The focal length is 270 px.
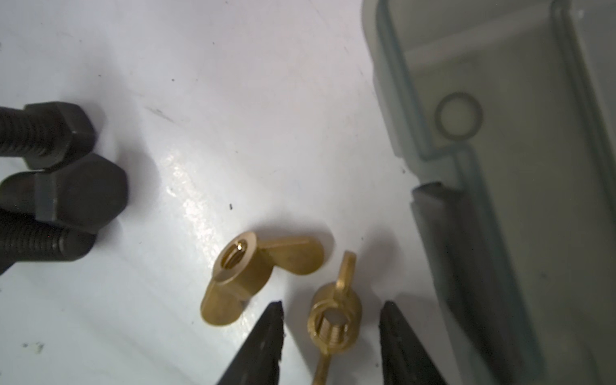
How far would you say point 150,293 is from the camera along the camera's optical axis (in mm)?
114

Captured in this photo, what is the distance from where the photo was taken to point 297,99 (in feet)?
0.316

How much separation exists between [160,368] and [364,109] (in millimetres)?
120

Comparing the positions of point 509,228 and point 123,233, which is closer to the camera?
point 509,228

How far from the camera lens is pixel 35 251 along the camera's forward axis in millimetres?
105

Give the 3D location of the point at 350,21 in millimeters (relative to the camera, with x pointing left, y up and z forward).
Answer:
(-15, 56, 90)

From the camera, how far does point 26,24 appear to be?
0.377 ft

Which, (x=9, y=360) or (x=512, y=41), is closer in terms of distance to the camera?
(x=512, y=41)

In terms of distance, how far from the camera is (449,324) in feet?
0.303

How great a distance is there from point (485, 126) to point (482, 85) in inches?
0.49

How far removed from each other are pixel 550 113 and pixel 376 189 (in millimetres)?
60

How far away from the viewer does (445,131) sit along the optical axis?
8.6cm

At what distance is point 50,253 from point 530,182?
0.165 meters

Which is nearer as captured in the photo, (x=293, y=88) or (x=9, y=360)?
(x=293, y=88)

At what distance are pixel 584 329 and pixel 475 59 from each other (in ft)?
0.292

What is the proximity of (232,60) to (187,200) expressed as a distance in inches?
2.03

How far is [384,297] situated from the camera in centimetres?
9.7

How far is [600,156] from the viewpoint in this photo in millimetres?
76

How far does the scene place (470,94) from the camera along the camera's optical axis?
0.084 meters

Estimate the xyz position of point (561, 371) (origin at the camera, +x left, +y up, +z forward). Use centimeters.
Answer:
(-8.3, -5.4, 8.6)

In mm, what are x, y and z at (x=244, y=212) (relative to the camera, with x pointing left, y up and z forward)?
(23, -6, 104)
